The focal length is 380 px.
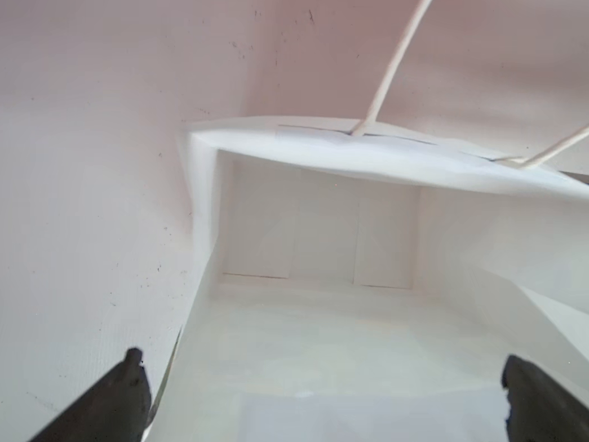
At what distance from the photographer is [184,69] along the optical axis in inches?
14.88

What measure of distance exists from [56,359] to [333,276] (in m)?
0.277

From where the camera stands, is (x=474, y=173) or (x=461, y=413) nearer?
(x=474, y=173)

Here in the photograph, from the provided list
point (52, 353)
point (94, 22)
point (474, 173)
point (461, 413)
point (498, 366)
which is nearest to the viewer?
point (474, 173)

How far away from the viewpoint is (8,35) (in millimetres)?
363

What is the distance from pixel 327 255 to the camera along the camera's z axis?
40.5 cm

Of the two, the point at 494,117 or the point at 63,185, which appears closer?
the point at 63,185

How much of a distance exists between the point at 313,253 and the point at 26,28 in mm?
347

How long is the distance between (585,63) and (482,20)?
0.139 m

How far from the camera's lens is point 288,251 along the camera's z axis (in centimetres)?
40.3

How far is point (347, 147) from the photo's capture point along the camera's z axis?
0.463 ft

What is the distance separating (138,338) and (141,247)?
84 mm

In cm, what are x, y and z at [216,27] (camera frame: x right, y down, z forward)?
(-7.9, -18.7, 37.6)

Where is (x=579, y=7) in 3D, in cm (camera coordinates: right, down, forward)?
(34.0, -23.8, 40.3)

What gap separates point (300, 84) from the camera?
38.8 cm

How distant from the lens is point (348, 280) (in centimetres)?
40.8

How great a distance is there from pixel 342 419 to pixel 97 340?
0.307 metres

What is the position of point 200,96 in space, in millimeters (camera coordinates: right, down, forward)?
(-94, -121, 382)

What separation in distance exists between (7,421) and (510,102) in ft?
1.957

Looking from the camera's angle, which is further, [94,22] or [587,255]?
[94,22]

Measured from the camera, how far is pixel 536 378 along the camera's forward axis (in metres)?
0.085

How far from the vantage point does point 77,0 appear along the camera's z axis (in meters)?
0.364

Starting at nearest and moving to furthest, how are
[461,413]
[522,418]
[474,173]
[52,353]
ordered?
[522,418] < [474,173] < [461,413] < [52,353]
